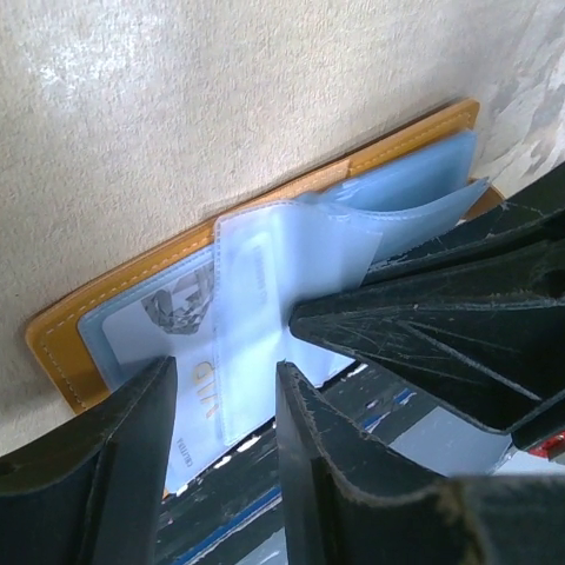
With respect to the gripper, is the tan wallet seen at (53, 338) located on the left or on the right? left
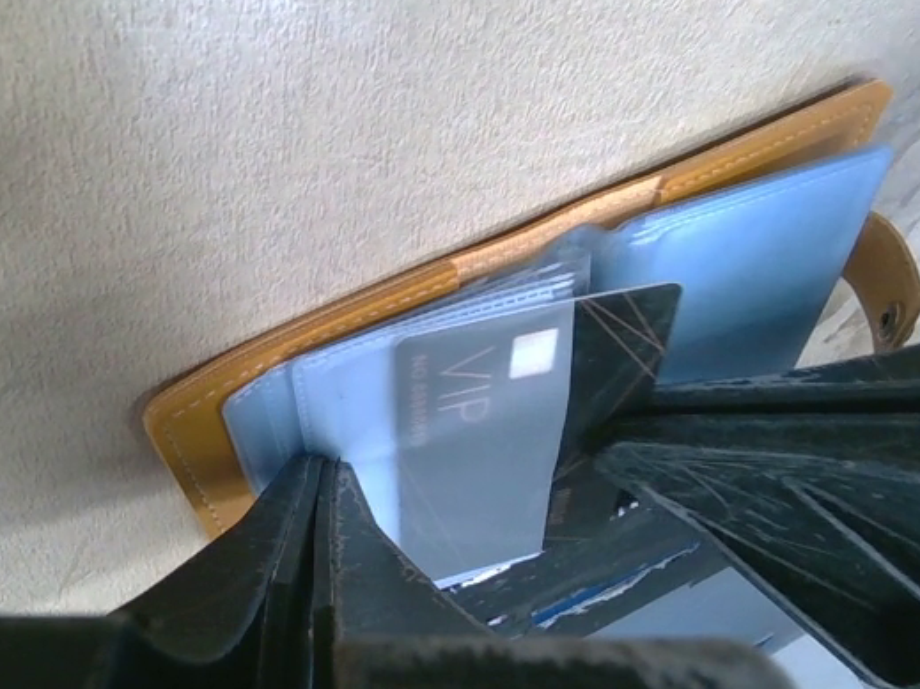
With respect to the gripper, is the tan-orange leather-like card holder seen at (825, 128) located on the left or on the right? right
